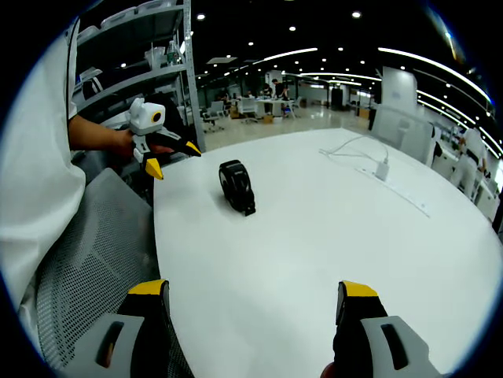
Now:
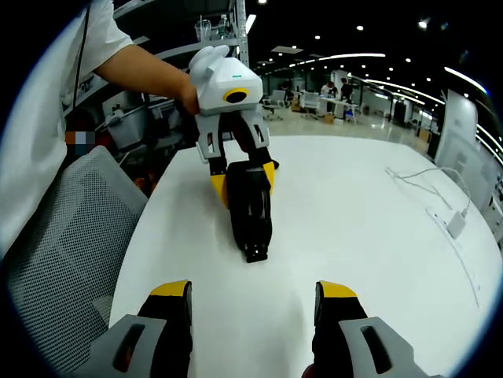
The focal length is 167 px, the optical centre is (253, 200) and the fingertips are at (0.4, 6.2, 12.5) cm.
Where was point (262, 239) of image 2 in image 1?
[250, 201]
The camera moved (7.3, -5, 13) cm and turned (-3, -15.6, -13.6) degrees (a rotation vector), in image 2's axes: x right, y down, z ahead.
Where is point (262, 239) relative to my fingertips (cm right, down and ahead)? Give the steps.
Same point in image 1: (250, 201)
Lens distortion: small
With the camera's turn undone = (250, 201) rotated by (3, 15.6, 13.6) degrees = (297, 197)
Parallax in y = 197 − 239 = -42 px
Pixels from centre = 197 − 200 = -3 px
Depth = (focal length × move down − pixels from centre × move ahead) ÷ parallax = (167 × (-5) − (-3) × 13) ÷ (-42) = (-835 − (-39)) ÷ (-42) = -796 ÷ (-42) = 19.0 cm
Right of the camera = (x − centre x) × depth ÷ focal length = (262 − 253) × 19.0 ÷ 167 = 1.0 cm
Down from the camera = (y − centre y) × depth ÷ focal length = (239 − 200) × 19.0 ÷ 167 = 4.4 cm
Offset = (right, down, depth) − fingertips = (1.0, 4.4, 19.0) − (0.4, 6.2, 12.5) = (0.6, -1.8, 6.5) cm
If I closed now, would that point be between the fingertips? no
